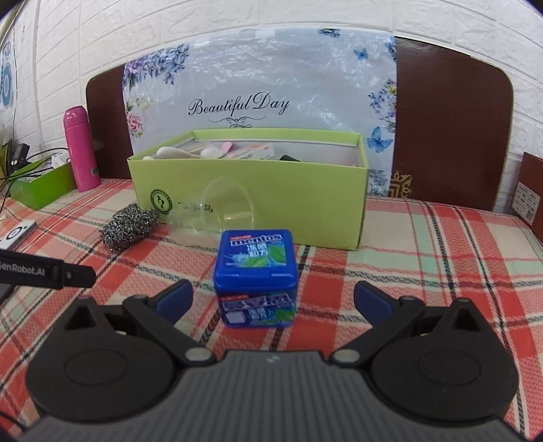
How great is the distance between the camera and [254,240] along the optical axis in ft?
0.581

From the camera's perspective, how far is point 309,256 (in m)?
0.246

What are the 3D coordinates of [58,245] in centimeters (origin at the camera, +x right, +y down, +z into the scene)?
(-30.9, 3.8, 26.6)

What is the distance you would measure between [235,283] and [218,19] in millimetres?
410

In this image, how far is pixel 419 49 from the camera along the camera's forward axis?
0.809 ft

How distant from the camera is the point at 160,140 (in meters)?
0.426

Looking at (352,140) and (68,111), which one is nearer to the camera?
(352,140)

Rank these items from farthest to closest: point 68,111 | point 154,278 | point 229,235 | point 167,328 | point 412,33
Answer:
1. point 68,111
2. point 412,33
3. point 154,278
4. point 229,235
5. point 167,328

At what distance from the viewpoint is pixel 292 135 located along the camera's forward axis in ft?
1.169

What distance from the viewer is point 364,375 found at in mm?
49

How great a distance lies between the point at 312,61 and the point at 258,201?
0.222 m

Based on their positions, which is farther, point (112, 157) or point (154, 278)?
point (112, 157)

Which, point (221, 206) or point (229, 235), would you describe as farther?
point (221, 206)

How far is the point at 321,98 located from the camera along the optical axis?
12.71 inches

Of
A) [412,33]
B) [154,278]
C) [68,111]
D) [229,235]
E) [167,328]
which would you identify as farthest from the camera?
[68,111]

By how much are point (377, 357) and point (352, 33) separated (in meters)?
0.373

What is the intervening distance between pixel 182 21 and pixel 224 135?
0.786 ft

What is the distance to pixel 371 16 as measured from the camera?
0.845 ft

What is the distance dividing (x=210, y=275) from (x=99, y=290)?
122mm

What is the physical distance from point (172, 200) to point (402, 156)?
1.054 ft

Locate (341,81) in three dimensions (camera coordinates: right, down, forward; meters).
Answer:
(0.096, -0.192, 0.303)

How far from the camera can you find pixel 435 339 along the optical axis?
55mm

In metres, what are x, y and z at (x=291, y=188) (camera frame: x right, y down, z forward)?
(0.018, -0.028, 0.228)
